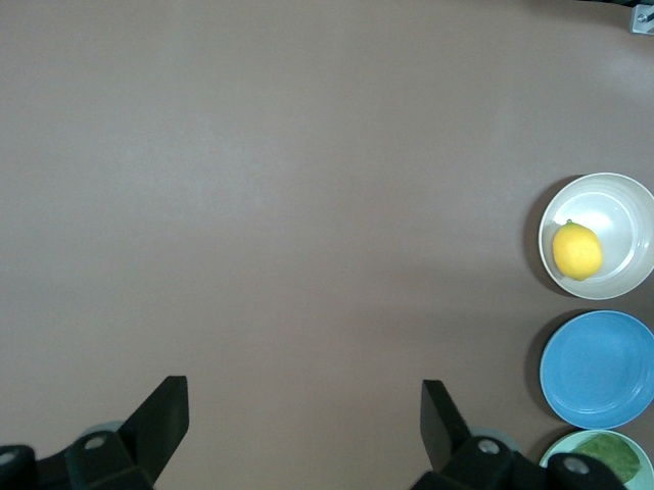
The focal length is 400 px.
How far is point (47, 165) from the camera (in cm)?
60.7
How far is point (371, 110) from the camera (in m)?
0.609
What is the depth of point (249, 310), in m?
0.633
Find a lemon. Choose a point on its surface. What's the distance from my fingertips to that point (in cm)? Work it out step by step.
Where the fingertips would meet: pixel (305, 399), depth ≈ 16.4 cm
Lemon: pixel (575, 245), depth ≈ 57.8 cm
Forward = object depth − fingertip depth = 57.8 − 16.4 = 41.4 cm
Right of the fingertips ≈ 37.2 cm
Down from the fingertips ≈ -6.8 cm
Straight-line distance = √(forward² + right² + down²) = √(41.4² + 37.2² + (-6.8)²) = 56.1 cm
